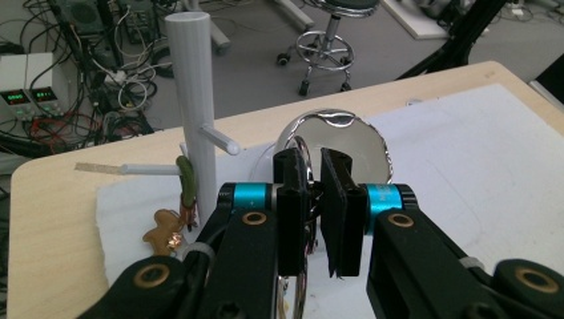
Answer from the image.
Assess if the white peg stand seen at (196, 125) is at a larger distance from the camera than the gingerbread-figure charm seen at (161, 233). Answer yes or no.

no

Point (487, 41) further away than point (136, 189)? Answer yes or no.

yes

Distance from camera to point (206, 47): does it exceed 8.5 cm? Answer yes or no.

yes

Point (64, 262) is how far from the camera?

Its depth is about 31.2 cm.

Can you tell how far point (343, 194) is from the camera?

The depth is 8.3 cm.

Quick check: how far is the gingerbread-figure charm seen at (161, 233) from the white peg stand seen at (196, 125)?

Straight line: 18.7 cm.

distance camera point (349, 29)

Depth: 189.7 cm.

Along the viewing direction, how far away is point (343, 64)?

The depth is 153.1 cm.

